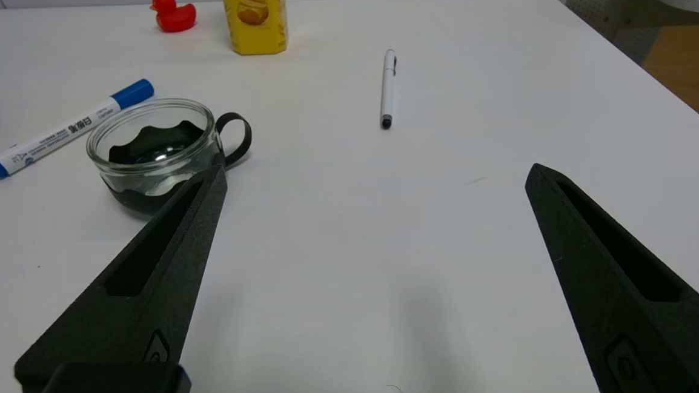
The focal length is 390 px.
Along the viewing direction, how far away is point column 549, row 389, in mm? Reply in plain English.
In camera coordinates, point column 549, row 389 has a depth of 173 mm.

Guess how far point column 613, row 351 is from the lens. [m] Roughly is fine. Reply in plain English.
Looking through the camera, point column 613, row 351 is about 0.08 m away.

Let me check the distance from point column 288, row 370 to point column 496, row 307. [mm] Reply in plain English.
A straight line from point column 288, row 370 to point column 496, row 307 would be 108 mm long.

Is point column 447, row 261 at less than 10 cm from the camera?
No

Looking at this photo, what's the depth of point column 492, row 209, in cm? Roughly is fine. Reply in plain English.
Point column 492, row 209 has a depth from the camera of 25 cm.

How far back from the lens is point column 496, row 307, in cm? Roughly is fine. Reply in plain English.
The distance between the lens and point column 496, row 307 is 20 cm.

